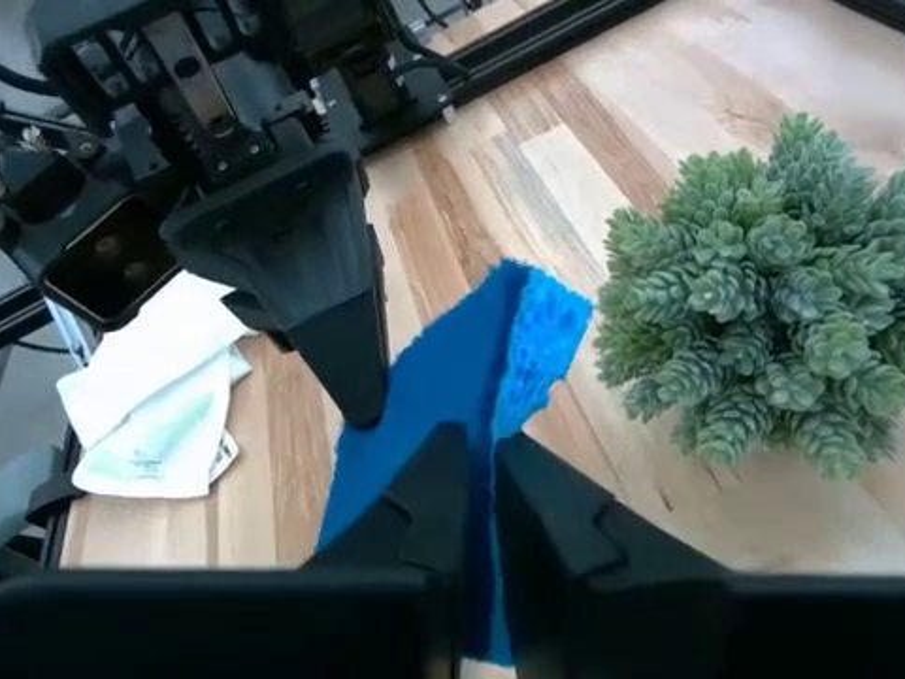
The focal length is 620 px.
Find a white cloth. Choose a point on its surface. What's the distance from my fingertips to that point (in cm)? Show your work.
Where the fingertips would meet: at (480, 447), depth ≈ 10.9 cm
White cloth: at (146, 398), depth ≈ 48.0 cm
Forward = object depth - fingertip depth = 48.0 - 10.9 = 37.1 cm
Right of the fingertips ≈ -22.6 cm
Down from the fingertips ≈ 2.5 cm
Straight-line distance = sqrt(forward^2 + right^2 + down^2) = sqrt(37.1^2 + (-22.6)^2 + 2.5^2) = 43.5 cm
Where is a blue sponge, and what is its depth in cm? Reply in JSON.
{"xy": [477, 370], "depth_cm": 11.0}
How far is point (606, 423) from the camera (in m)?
0.36
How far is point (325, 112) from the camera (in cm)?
67.3
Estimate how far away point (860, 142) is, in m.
0.40
